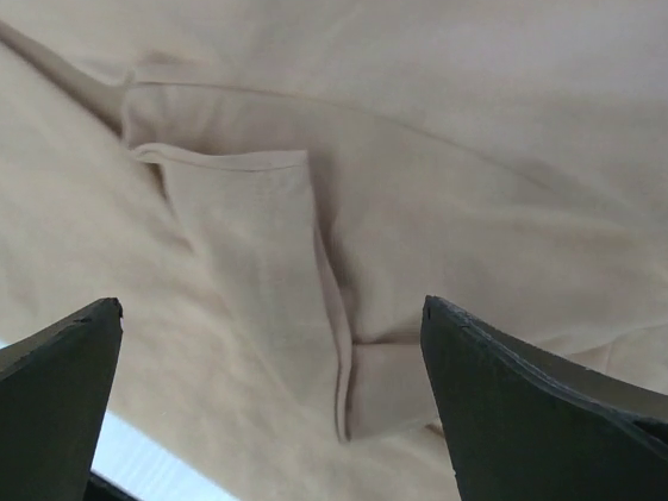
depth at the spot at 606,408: 7.4 cm.
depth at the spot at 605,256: 20.9 cm.
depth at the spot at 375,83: 20.1 cm.
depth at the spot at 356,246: 21.1 cm.
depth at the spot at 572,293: 21.1 cm.
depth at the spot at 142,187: 20.9 cm.
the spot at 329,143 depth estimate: 20.5 cm.
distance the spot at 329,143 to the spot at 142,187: 8.0 cm.
